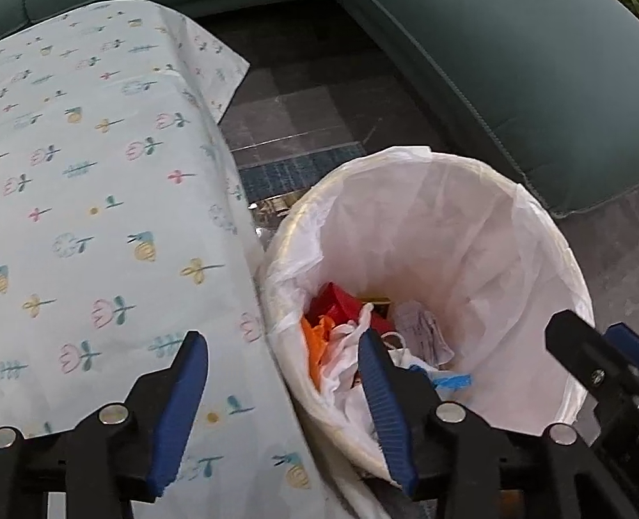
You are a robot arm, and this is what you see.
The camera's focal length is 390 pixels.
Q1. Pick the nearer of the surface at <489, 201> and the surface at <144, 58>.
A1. Going with the surface at <144, 58>.

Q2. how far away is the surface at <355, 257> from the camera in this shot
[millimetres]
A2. Estimated at 396mm.

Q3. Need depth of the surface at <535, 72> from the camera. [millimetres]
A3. About 421mm from the camera.

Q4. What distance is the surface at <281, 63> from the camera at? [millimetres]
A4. Its depth is about 940mm.

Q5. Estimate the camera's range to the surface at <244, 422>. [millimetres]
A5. The camera is 164mm from the surface at <244, 422>.

